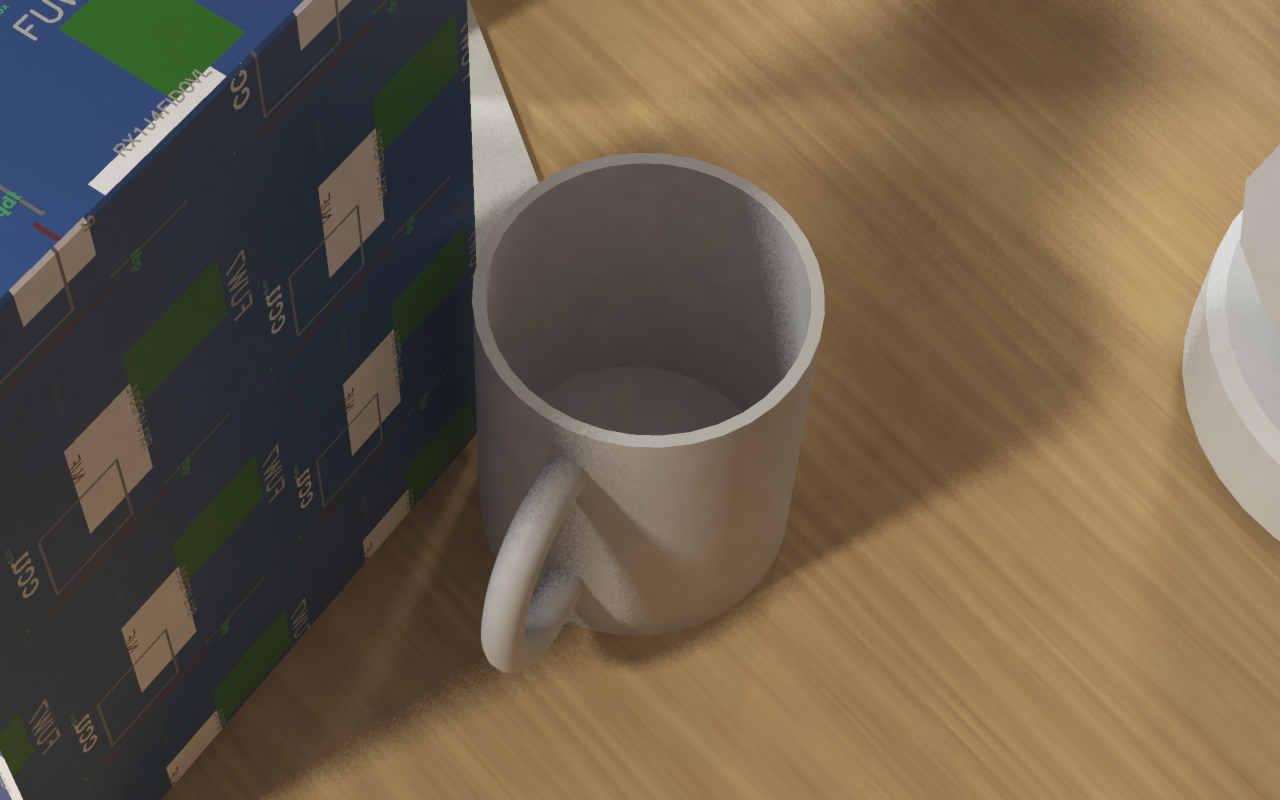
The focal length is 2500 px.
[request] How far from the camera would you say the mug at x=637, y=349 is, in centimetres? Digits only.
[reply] 64
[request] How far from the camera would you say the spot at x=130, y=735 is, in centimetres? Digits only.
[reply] 55
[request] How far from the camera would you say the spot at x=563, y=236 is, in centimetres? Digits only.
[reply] 59
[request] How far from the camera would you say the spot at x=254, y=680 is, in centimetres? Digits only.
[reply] 60
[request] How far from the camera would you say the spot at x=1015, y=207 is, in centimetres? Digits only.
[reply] 69
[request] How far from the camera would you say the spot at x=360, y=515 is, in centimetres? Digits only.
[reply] 60
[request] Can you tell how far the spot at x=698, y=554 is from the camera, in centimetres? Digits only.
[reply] 58
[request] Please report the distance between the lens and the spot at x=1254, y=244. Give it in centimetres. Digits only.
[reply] 58
